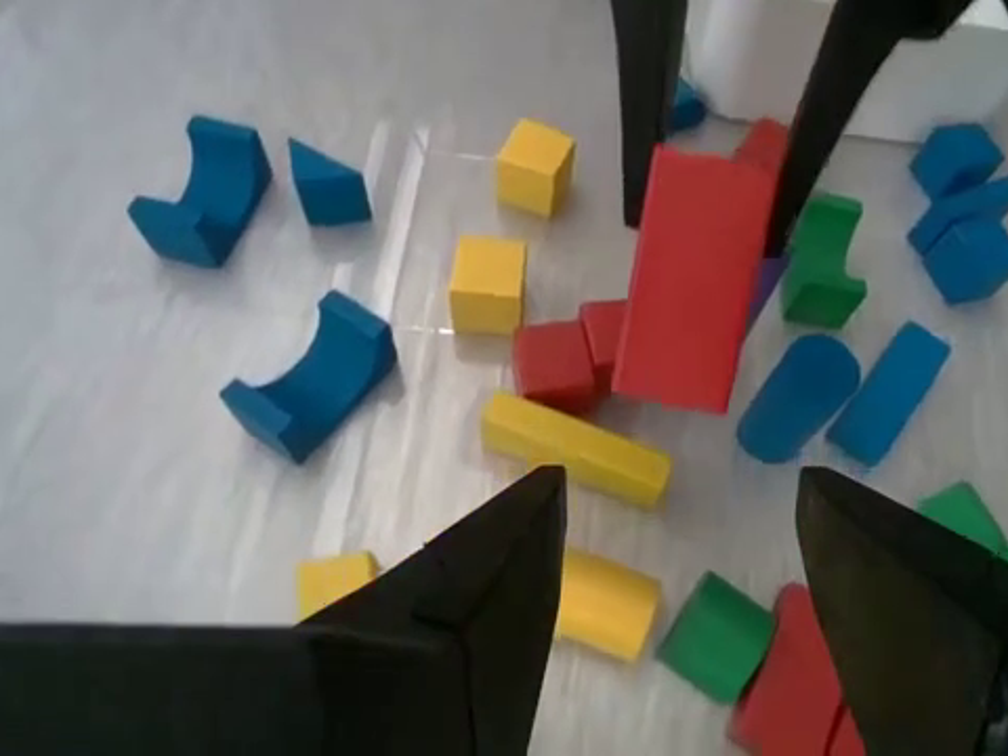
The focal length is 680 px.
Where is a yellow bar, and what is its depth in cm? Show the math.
Pixel: (536, 433)
Edges: (484, 415), (667, 484)
Apparent span = √((667 - 484)² + (484 - 415)²) = 196 px
Physical span ≈ 7.5 cm
Distance = focal length · physical span / apparent span = 680 · 7.5 / 196 = 26.0 cm
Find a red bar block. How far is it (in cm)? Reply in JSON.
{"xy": [784, 723], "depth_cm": 23.3}
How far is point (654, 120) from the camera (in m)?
0.164
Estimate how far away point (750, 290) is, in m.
0.160
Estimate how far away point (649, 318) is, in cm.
16.4
